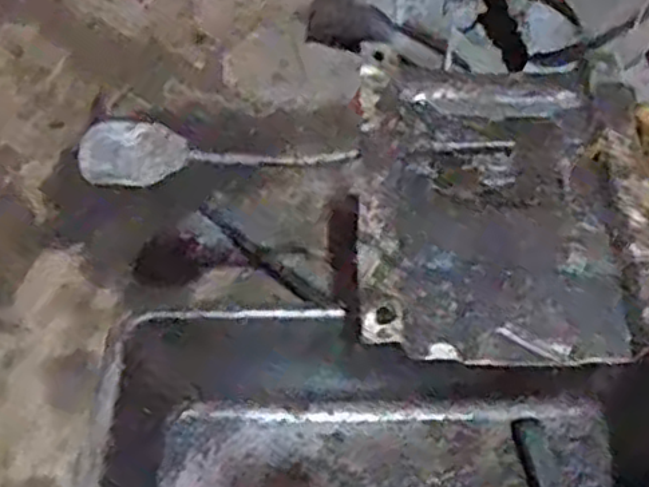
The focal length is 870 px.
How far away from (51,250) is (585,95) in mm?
634

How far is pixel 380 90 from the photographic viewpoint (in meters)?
0.564

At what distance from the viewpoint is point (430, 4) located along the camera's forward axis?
3.385 ft

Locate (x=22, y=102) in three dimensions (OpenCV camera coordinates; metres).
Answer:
(-0.389, -0.185, 1.162)

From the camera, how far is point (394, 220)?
20.06 inches

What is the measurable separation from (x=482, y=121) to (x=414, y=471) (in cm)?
27.4

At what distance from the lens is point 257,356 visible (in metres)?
0.686

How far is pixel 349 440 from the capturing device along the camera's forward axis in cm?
67.3

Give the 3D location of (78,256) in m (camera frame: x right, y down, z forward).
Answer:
(-0.264, 0.013, 0.974)

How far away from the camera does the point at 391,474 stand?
26.19 inches

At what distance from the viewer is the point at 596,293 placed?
49.7 cm

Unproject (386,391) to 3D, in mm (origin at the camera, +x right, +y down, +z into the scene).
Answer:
(50, 115, 685)

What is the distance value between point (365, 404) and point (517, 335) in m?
0.224

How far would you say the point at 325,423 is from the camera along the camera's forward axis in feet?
2.216

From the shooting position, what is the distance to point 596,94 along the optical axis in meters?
0.556

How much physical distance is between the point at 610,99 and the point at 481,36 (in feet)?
1.626
